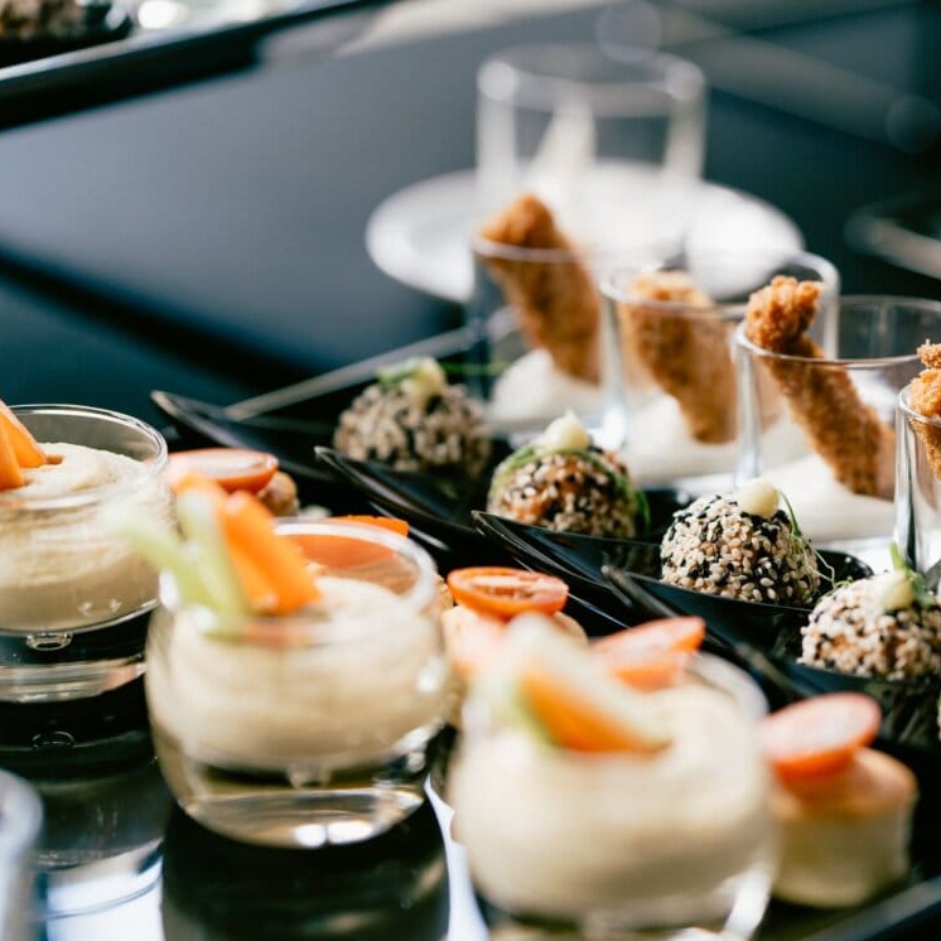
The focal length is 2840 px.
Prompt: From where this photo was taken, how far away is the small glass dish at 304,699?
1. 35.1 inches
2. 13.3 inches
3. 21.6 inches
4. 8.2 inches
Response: 3

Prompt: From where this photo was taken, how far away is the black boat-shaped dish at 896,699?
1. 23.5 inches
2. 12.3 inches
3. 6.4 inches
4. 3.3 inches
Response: 1

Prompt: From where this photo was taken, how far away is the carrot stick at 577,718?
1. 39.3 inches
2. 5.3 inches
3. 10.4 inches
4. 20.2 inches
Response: 4

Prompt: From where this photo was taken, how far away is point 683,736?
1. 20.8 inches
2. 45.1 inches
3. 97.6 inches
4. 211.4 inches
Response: 1

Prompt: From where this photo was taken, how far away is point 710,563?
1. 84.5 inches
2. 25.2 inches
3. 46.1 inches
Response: 2

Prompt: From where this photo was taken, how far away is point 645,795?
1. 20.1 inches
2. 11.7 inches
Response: 1

